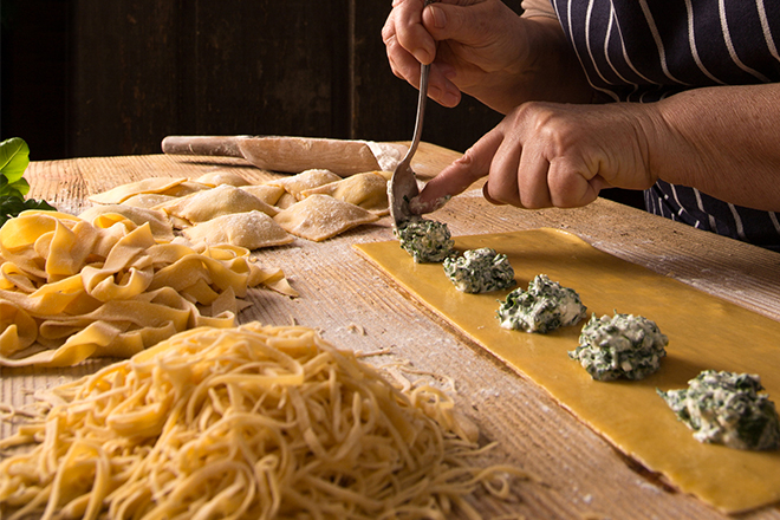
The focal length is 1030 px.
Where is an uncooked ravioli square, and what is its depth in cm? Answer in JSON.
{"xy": [322, 218], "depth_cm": 82.2}
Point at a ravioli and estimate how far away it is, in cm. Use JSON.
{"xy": [215, 205], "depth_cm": 82.8}
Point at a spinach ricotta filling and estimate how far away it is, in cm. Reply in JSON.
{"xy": [619, 348], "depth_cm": 58.0}
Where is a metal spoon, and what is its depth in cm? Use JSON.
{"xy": [404, 170], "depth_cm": 78.0}
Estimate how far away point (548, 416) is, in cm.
56.1
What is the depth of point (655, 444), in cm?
53.3
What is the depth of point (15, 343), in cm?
59.6
